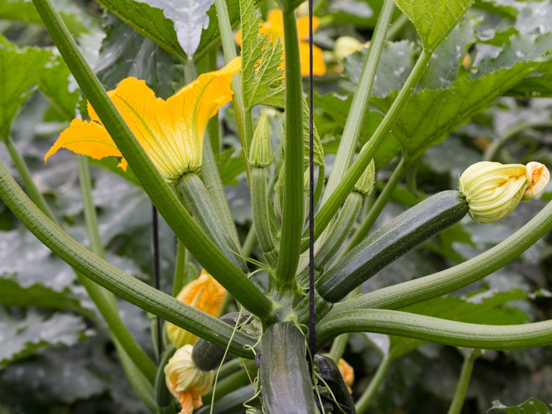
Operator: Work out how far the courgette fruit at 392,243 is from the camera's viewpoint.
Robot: 65.5 cm
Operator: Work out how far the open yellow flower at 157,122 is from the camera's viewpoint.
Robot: 66.8 cm
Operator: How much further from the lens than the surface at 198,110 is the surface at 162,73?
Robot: 21.9 cm
